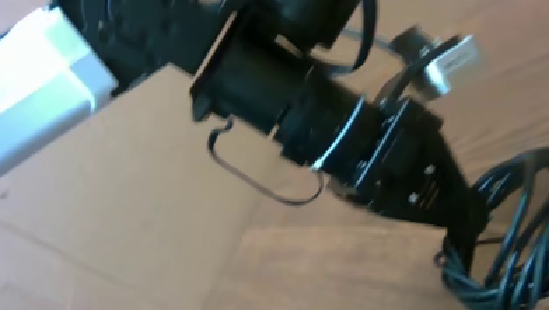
Please report the distance between the lens and the surface at (70, 176).
(a) 19.2 cm (b) 91.8 cm (c) 41.9 cm (d) 8.8 cm
b
Which lies at a shorter distance from the camera: the surface at (311, 307) or the surface at (31, 244)?
(a) the surface at (311, 307) (b) the surface at (31, 244)
a
Which of these two is further from the camera: the surface at (48, 51), the surface at (357, 299)?
(a) the surface at (357, 299) (b) the surface at (48, 51)
a
What distance separates the surface at (530, 21) from the camera?
(a) 94.3 cm (b) 53.3 cm
b
